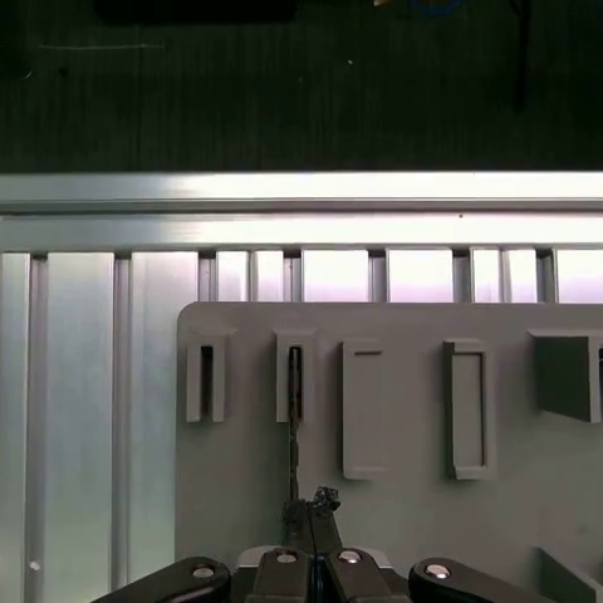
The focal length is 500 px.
Q1. Is the grey holder block near (470, 417) narrow enough for gripper fingers that max out at 3 cm? Yes or no?
A1. yes

Q2. Camera stays still; the grey holder block near (470, 417) moves. Right or left to be horizontally centred?
A2. left

Q3. camera fixed. does the grey holder plate near (437, 442) move left or right to get centred horizontally?
A3. left

